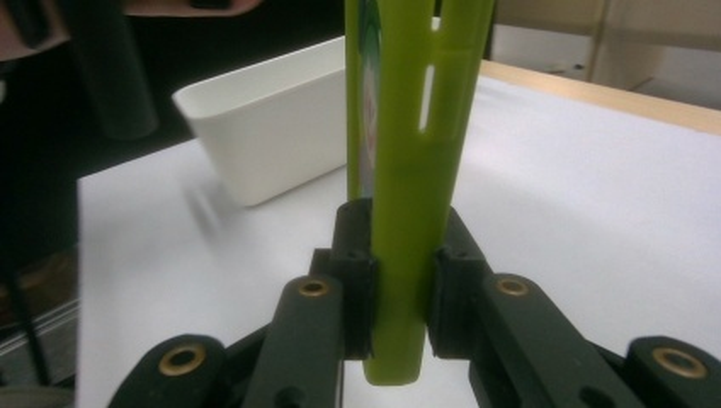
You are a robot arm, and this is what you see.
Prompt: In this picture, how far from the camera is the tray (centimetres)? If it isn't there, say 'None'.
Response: Maybe 29.8 cm.

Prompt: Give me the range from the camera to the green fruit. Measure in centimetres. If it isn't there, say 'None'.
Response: None

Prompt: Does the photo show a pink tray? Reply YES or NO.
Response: NO.

